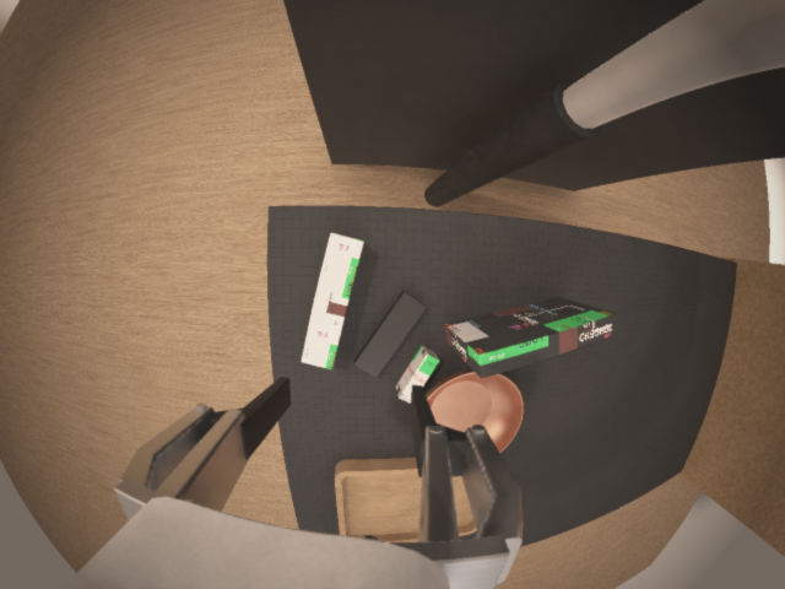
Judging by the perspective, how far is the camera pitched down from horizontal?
About 79 degrees.

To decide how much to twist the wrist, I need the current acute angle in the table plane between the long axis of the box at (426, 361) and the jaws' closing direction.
About 61 degrees.

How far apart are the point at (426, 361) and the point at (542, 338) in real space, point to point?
About 12 centimetres.

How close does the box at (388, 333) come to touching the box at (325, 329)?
About 2 centimetres.

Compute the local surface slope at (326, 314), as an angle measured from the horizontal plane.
About 0 degrees.

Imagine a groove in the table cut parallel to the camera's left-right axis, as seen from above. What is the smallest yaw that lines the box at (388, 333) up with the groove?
About 55 degrees.

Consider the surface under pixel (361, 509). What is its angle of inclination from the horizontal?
About 0 degrees.

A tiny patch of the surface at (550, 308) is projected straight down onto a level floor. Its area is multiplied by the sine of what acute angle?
About 0 degrees.

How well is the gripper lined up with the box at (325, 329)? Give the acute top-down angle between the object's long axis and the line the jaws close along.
About 77 degrees.

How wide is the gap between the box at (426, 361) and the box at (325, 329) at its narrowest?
About 8 centimetres.

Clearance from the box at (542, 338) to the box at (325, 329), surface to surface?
About 11 centimetres.

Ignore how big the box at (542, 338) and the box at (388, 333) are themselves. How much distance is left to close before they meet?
About 3 centimetres.

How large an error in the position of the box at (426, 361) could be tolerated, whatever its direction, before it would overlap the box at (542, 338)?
About 2 centimetres.

